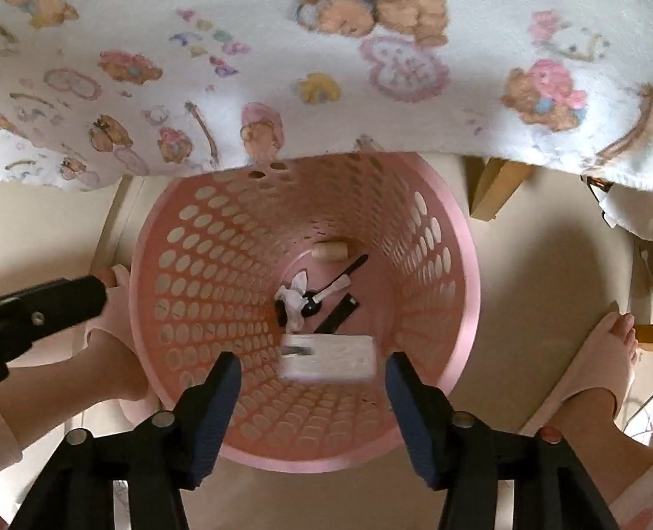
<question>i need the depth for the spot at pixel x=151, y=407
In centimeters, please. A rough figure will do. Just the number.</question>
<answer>40</answer>
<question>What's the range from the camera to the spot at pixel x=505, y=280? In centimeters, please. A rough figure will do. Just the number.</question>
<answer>35</answer>
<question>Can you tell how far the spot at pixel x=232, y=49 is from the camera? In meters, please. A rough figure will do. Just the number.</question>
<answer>0.08</answer>
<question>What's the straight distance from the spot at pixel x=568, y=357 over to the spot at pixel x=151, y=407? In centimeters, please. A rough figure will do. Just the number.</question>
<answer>61</answer>
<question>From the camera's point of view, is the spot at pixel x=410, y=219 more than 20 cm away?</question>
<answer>Yes</answer>
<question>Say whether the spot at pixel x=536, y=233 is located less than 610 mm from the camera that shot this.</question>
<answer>Yes</answer>
